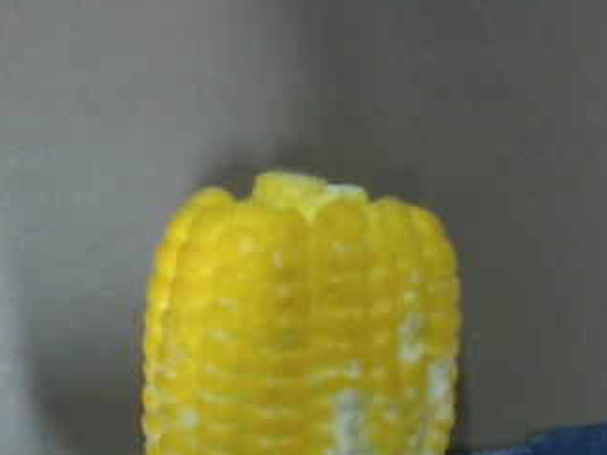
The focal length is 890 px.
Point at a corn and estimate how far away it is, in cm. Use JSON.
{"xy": [302, 325], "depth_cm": 13.0}
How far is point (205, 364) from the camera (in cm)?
13.3
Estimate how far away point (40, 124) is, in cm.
17.1
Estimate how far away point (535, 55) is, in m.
0.17
